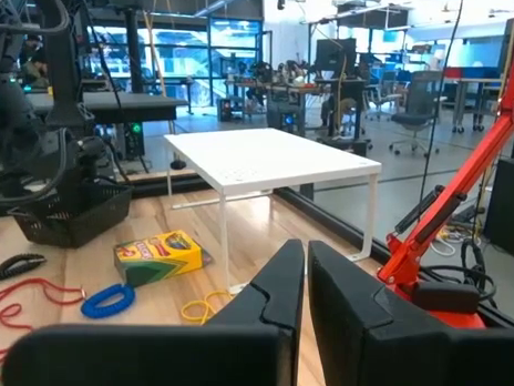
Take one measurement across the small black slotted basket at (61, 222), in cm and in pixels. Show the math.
Actual span ≈ 7.7 cm
Edges: (68, 194), (85, 243)
Span in the image = √((85 - 68)² + (243 - 194)²) = 52 px
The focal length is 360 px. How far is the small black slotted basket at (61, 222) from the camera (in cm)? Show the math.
Depth = focal length · actual span / span in the image = 360 · 7.7 / 52 = 53.3 cm
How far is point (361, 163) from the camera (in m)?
0.464
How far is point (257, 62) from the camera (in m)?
3.986
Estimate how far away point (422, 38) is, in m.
4.015
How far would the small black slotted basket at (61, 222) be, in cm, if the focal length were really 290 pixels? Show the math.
Depth = focal length · actual span / span in the image = 290 · 7.7 / 52 = 42.9 cm
